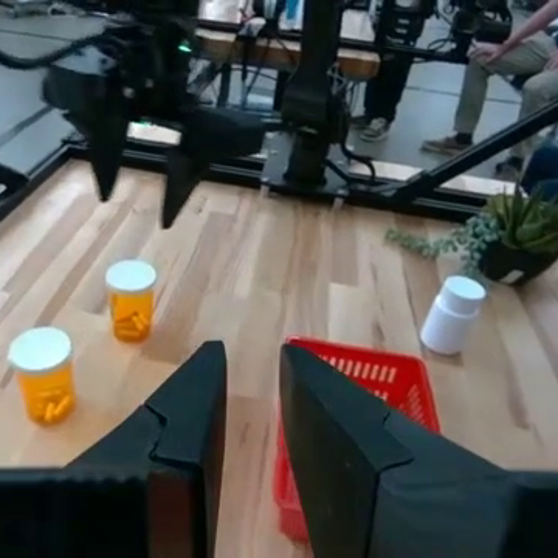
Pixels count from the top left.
Looking at the white cap at pixel [42, 346], how wide is it?
Answer: 4.3 centimetres
How much distance separates the camera from the white cap at pixel [42, 346]?
Answer: 36.9 centimetres
